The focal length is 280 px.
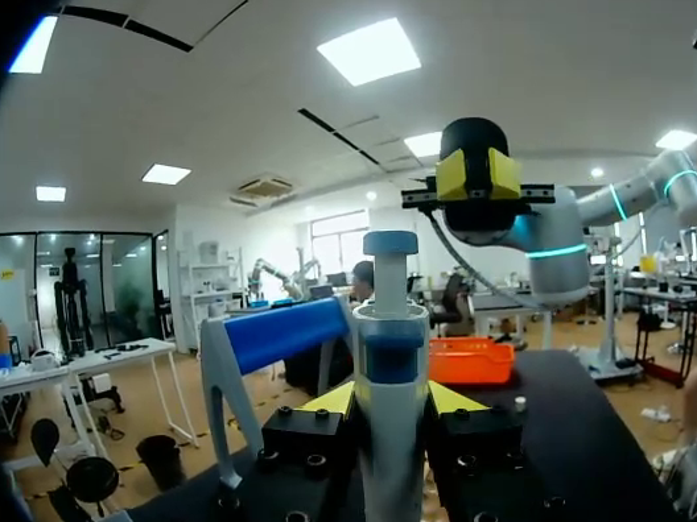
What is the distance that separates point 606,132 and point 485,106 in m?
1.847

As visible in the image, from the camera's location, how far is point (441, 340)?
80.4cm

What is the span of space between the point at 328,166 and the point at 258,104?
1788 mm

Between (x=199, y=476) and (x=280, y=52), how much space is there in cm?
224.6

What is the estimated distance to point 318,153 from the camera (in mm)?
3403

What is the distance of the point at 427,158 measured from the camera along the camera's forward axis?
12.322 ft

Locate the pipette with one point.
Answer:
(392, 397)

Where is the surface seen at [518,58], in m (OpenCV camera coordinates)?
(1.240, -1.660, 1.477)

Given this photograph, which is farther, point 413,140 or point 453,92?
point 413,140

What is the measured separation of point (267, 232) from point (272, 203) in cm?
98.2

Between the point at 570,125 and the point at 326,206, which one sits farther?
the point at 326,206

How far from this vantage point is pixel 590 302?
3488 mm

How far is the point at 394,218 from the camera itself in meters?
5.814

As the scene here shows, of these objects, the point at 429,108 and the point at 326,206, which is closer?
the point at 429,108

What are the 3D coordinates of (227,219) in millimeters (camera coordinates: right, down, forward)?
(-2427, -845, 5206)

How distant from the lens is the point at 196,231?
4576mm

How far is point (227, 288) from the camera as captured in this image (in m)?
4.832

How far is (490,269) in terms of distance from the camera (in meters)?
4.850
